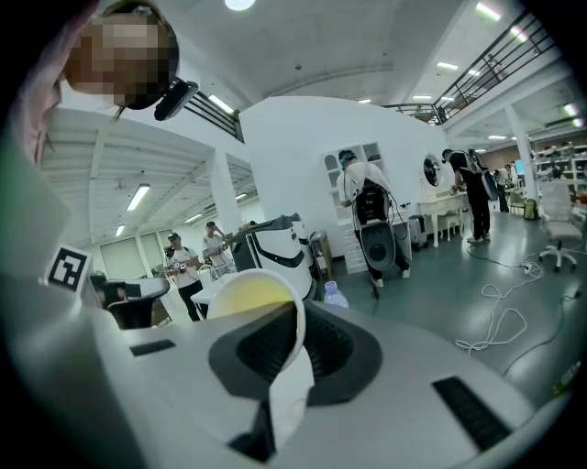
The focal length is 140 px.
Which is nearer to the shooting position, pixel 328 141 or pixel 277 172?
pixel 328 141

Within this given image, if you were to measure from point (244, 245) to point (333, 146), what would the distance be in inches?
80.88

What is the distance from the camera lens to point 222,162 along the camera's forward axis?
1.714 meters

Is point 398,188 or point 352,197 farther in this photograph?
point 398,188

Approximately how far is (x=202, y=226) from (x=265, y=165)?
14.849ft

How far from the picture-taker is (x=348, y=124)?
6.270ft

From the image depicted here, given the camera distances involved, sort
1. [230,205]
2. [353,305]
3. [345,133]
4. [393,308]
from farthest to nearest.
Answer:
[345,133]
[230,205]
[353,305]
[393,308]

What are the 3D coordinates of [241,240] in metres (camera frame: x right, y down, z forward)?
(-0.551, 0.075, 1.246)

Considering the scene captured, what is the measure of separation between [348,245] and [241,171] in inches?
122.67

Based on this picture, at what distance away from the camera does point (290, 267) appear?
124.3 cm

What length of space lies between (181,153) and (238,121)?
1626 millimetres

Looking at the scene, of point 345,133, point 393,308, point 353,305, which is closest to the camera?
point 393,308

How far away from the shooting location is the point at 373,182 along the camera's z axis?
109.7 centimetres

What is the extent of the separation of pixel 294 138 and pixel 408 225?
2292 millimetres

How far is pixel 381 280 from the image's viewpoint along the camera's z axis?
138.8 cm

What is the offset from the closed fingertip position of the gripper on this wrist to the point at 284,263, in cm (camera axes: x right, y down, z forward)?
(-12.9, 22.7, 112.0)

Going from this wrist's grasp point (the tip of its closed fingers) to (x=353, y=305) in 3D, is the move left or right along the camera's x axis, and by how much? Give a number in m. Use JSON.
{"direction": "right", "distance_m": 0.551}

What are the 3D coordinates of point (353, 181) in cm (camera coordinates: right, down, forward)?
(50.9, -48.3, 121.8)

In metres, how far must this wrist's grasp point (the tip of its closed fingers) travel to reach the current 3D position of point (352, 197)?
1.282

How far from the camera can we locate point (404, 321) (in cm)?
85.8

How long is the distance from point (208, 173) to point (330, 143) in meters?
1.974

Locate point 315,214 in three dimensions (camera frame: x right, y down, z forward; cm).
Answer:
(27.6, -30.5, 233.1)

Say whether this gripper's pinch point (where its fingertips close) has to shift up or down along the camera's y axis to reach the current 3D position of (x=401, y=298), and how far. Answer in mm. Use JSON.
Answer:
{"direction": "down", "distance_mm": 599}

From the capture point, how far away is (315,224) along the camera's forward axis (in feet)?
7.777

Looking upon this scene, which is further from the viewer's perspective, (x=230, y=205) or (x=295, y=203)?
(x=295, y=203)

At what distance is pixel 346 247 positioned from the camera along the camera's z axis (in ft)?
5.976

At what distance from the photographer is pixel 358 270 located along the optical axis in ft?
6.021
